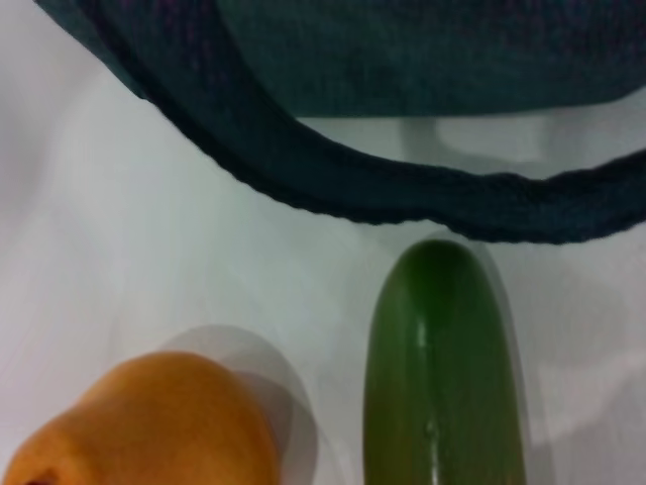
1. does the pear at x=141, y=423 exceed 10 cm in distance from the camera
Yes
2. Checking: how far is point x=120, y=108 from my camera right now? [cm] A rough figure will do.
Approximately 26 cm
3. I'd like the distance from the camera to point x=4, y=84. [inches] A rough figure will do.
Approximately 11 in
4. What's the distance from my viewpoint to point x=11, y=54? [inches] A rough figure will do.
Approximately 11 in
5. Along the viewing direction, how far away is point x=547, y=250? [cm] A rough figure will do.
Approximately 22 cm
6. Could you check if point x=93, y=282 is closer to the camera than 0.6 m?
Yes
